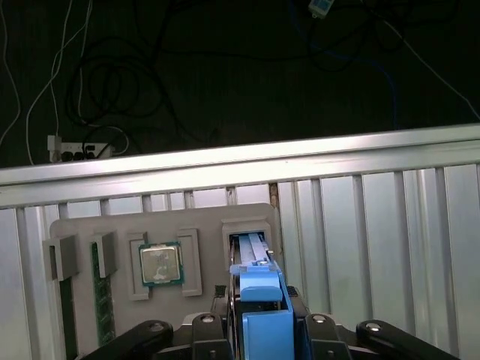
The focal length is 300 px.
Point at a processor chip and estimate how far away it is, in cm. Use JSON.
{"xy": [159, 264], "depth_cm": 25.8}
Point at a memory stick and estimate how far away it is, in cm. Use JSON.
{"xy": [102, 304], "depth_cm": 25.2}
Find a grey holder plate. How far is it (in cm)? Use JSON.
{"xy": [199, 217], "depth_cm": 27.1}
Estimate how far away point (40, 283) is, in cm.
27.7
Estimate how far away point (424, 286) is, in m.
0.282
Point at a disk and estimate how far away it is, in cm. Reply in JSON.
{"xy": [254, 259], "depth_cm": 17.5}
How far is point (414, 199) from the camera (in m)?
0.281
